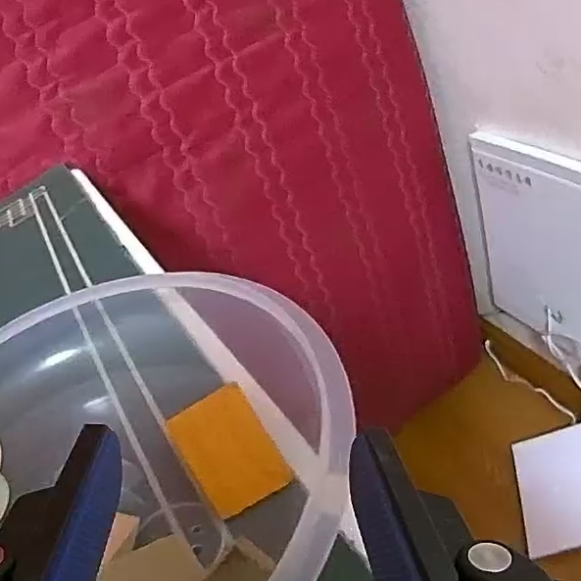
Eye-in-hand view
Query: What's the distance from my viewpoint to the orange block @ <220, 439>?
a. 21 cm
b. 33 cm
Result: a
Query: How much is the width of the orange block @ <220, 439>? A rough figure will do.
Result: 3 cm
